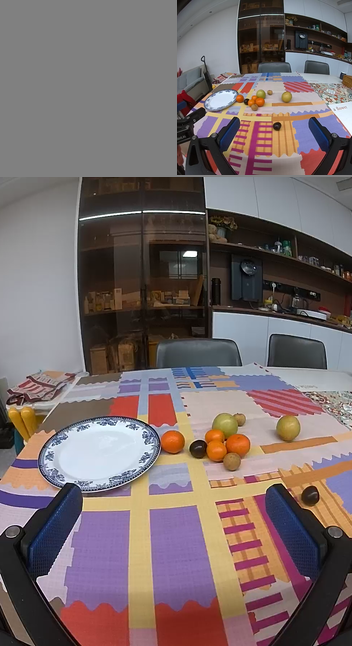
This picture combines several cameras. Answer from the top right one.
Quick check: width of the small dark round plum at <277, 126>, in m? Roughly 0.03 m.
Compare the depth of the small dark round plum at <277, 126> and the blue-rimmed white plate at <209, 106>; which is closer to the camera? The small dark round plum is in front.
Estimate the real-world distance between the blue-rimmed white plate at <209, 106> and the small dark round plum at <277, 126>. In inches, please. Approximately 14 in.
